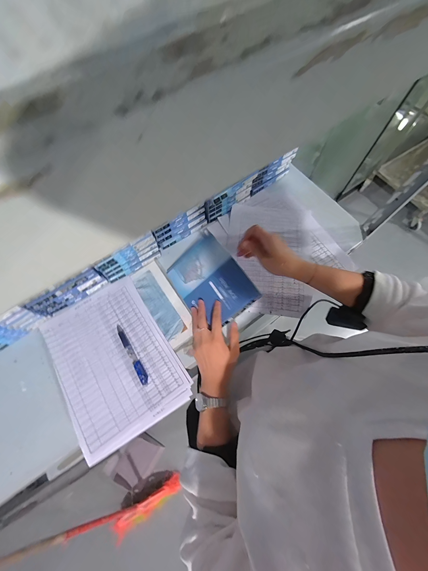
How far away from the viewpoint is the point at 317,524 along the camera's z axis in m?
0.17

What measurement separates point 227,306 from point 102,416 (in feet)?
1.04

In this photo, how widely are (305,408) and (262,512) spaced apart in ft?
0.33

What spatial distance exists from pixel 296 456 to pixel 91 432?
383mm

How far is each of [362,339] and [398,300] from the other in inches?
5.27

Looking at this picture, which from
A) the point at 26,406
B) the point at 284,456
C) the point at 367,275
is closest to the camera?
the point at 284,456

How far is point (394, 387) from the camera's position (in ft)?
0.71

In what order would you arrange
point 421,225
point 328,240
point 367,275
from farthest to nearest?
1. point 421,225
2. point 328,240
3. point 367,275

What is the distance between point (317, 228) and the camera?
577mm

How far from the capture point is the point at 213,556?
27.9 cm

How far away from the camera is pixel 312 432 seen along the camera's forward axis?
223 mm

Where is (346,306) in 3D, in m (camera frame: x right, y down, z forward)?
(0.252, 0.040, 0.430)

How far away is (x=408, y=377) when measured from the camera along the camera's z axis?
8.50 inches

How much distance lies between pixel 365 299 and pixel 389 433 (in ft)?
0.90

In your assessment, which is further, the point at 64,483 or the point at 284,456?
the point at 64,483

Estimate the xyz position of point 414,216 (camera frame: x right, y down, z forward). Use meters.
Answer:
(1.489, -0.508, 1.681)

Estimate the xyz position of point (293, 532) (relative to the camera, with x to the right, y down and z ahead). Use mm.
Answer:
(63, 198, 180)

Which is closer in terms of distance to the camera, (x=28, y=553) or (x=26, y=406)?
(x=26, y=406)

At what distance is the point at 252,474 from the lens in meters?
0.23

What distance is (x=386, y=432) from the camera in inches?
7.52

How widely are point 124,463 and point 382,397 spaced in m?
1.42

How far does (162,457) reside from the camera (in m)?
1.23

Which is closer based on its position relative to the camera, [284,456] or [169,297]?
[284,456]
